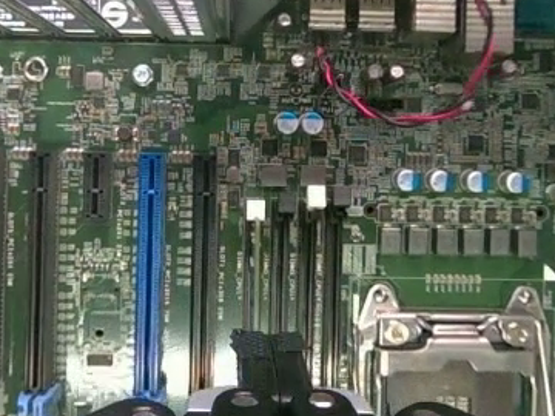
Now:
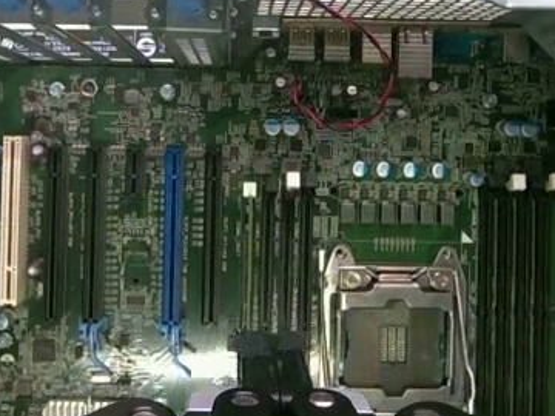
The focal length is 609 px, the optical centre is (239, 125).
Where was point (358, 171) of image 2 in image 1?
[405, 184]
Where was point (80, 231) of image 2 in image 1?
[23, 266]
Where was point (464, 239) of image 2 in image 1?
[548, 276]
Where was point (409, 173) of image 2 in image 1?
[474, 186]
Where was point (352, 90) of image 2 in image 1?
[397, 71]
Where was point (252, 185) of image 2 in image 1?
[258, 203]
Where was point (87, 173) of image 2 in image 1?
[31, 186]
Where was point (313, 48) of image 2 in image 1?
[344, 14]
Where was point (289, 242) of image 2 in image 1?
[309, 281]
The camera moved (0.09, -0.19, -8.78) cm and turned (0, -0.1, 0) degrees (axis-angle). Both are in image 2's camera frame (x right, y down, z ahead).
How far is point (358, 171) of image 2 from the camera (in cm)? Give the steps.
Match in image 1: (405, 184)
Lens distortion: small
Without the rotation = (405, 184) rotated by (0, 0.1, 0) degrees = (406, 184)
Disparity in x = 406 - 358 = 48 px
Pixels from centre = 406 - 239 = 167 px
Depth = (focal length × move right - pixels from centre × move ahead) / disparity = (609 × 0.09 - 167 × (-8.78)) / 48 = (54.81 - (-1466.26)) / 48 = 1521.07 / 48 = 31.7 cm
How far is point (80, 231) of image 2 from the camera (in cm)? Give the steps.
Match in image 1: (23, 266)
Lens distortion: small
Without the rotation = (23, 266) rotated by (0, 0.1, 0) degrees = (24, 266)
Disparity in x = 24 - 80 = -56 px
Pixels from centre = 24 - 239 = -215 px
Depth = (focal length × move right - pixels from centre × move ahead) / disparity = (609 × 0.09 - (-215) × (-8.78)) / (-56) = (54.81 - 1887.7) / (-56) = -1832.89 / (-56) = 32.7 cm
